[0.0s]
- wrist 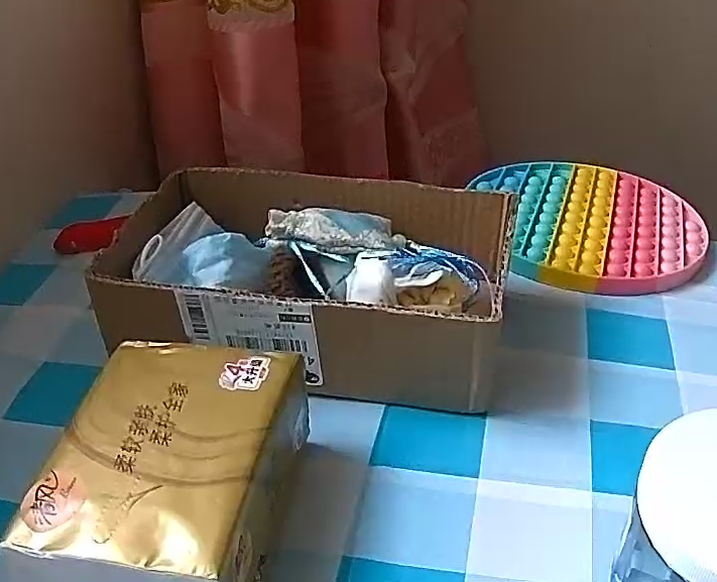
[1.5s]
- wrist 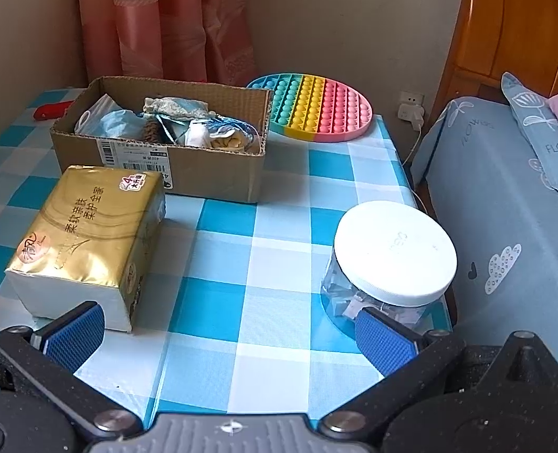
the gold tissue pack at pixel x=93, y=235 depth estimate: 27 cm.
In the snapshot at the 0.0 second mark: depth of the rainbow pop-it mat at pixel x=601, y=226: 55 cm.
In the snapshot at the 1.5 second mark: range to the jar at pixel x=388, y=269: 27 cm.
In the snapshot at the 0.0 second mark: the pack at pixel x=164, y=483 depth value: 28 cm.
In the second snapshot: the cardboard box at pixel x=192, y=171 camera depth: 37 cm.
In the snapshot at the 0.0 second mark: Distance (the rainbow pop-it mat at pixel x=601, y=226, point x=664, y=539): 35 cm.
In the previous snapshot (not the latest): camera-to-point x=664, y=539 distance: 24 cm.
